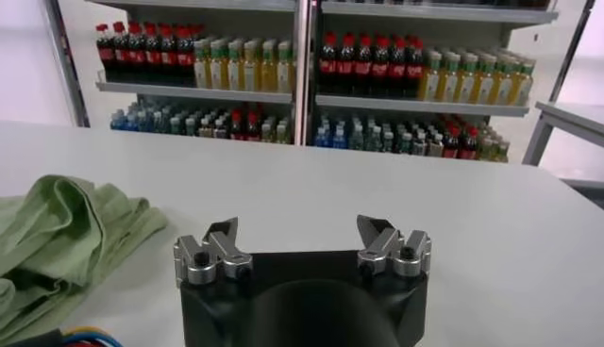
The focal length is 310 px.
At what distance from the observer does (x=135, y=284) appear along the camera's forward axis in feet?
0.90

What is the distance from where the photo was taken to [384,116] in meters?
1.55

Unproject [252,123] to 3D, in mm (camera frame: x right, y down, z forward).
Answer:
(-239, -244, 1414)

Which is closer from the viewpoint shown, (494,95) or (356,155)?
(356,155)

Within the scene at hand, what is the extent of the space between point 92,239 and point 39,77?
8.385ft

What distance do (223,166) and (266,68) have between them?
37.39 inches

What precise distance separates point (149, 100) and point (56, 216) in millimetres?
1598

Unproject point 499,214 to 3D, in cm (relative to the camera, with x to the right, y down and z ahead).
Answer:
(25.6, 4.9, 41.0)

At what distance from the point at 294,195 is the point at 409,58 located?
106.9 centimetres

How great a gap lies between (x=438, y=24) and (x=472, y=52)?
256mm

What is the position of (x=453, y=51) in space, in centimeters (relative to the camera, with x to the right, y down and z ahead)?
(63.4, -53.9, 133.2)

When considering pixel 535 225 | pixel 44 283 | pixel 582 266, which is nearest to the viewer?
pixel 44 283

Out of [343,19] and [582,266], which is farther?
[343,19]

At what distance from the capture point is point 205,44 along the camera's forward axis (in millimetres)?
1329

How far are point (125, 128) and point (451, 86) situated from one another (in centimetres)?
147.3

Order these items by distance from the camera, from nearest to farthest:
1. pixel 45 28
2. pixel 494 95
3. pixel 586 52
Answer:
pixel 494 95 < pixel 586 52 < pixel 45 28

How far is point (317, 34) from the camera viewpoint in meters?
1.22

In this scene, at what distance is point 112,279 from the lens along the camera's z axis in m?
0.28

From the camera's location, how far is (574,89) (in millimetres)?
1790

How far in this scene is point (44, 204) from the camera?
270 mm

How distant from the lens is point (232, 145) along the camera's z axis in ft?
1.87

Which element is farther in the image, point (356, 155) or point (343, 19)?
point (343, 19)

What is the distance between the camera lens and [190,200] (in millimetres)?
402
